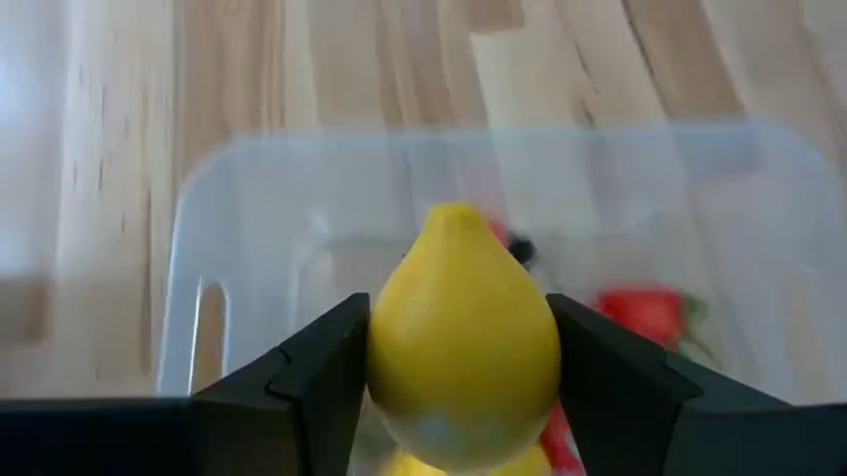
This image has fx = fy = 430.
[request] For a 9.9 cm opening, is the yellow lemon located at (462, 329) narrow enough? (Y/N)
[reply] Y.
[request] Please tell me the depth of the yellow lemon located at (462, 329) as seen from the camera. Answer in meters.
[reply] Roughly 0.080 m.
